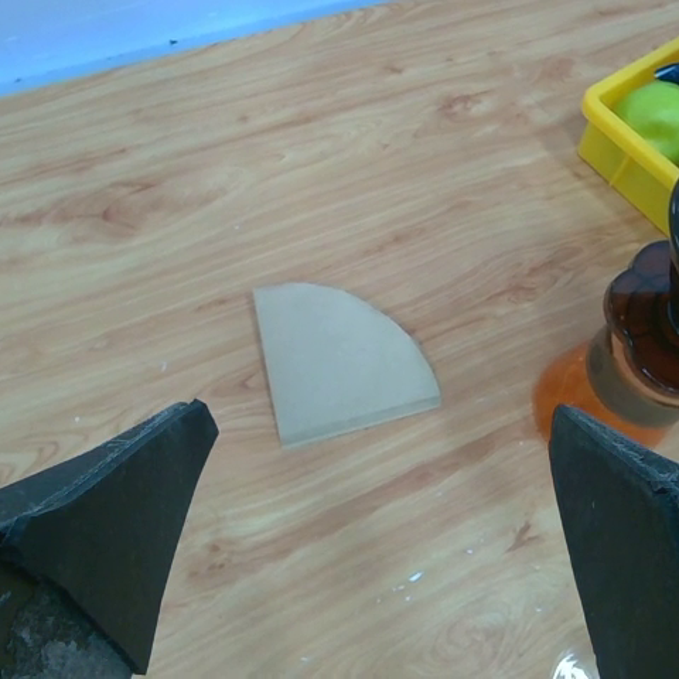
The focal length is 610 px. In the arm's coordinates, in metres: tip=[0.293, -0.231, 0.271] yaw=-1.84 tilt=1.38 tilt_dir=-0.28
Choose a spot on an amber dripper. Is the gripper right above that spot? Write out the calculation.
Amber dripper: at (678, 357)
Going straight down, the gripper lands at: (346, 570)
Offset right in the image ≈ 0.160 m
Offset up in the image ≈ 0.086 m
Image right, in the arm's axes = (cos(yaw), sin(yaw)) = (cos(-1.84), sin(-1.84)) = (-0.266, -0.964)
Image up, in the arm's axes = (-sin(yaw), cos(yaw)) = (0.964, -0.266)
Move = offset right · image right + offset up · image up = 0.160 · (-0.266, -0.964) + 0.086 · (0.964, -0.266) = (0.040, -0.177) m
New position = tip + move = (0.293, -0.231) + (0.040, -0.177) = (0.333, -0.408) m
Distance to move = √(0.040² + (-0.177)²) = 0.181 m
Lined up (within 0.02 m)? 0.181 ≥ 0.02, so no
